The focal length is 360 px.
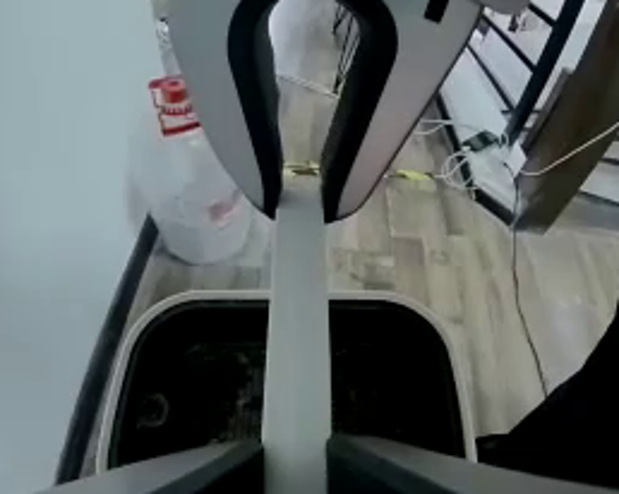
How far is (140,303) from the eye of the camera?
0.974m

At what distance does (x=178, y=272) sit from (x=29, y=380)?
0.550 meters

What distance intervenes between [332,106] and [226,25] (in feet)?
5.526

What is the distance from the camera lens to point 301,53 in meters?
2.020

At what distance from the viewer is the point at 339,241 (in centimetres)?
117.0

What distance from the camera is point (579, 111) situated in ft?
3.146

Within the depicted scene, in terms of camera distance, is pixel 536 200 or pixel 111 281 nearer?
pixel 111 281

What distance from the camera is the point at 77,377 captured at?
706mm

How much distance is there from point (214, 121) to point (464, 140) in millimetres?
1528

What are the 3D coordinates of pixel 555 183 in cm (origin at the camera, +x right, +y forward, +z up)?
(83.1, 110.6, 22.0)

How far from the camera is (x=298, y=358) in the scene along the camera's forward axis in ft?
0.391

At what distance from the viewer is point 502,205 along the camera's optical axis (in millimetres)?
1232

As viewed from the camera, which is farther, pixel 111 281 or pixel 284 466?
pixel 111 281

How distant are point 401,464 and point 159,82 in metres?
0.891

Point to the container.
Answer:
(197, 372)

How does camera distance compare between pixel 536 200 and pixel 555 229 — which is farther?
pixel 555 229

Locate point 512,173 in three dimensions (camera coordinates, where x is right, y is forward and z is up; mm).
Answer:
(750, 1252, 274)

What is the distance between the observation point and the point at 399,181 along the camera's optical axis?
1361mm
